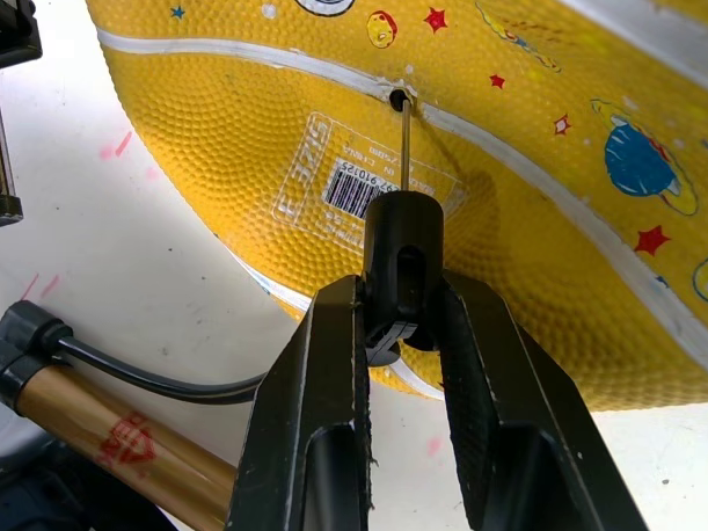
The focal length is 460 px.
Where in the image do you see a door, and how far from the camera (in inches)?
I can't find the door in this picture.

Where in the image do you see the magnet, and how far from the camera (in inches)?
I'd need a view that shows the magnet, and this one doesn't.

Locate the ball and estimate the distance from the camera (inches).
(526, 216), 4 inches

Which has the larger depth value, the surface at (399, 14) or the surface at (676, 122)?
It's the surface at (399, 14).

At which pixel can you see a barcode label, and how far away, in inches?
(359, 180), 5 inches

